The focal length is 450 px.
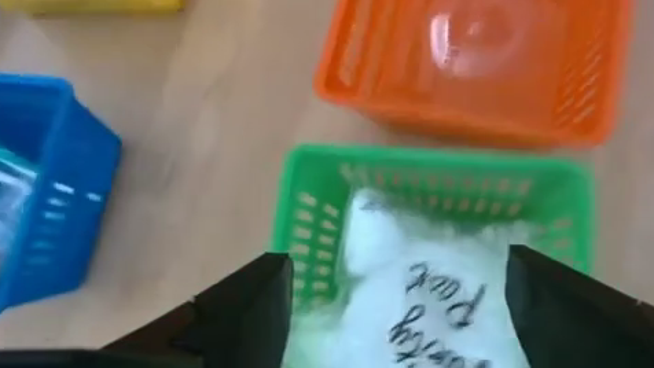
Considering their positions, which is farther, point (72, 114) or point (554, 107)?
point (72, 114)

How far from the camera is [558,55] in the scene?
210 millimetres

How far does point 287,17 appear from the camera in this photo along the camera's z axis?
26.4 cm

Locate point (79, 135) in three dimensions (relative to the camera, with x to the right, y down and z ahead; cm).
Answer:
(-12.5, -2.5, 23.3)

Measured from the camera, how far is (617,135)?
0.643 feet

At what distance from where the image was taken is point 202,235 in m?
0.244

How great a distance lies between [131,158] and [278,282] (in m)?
0.210

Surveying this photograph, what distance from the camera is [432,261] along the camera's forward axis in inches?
6.42

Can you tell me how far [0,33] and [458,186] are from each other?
13.35 inches

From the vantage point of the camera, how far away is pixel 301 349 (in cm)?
16.4

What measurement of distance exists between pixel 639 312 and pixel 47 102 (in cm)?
26.7

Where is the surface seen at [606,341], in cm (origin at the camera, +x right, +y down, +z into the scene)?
(4.3, 2.4, 6.6)

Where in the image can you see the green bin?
(436,166)

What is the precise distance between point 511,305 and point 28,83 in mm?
242

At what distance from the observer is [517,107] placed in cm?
21.1

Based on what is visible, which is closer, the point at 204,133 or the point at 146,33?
the point at 204,133

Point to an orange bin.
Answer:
(465, 105)

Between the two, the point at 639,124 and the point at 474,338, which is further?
the point at 639,124

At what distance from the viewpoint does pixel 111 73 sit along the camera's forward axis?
0.290m
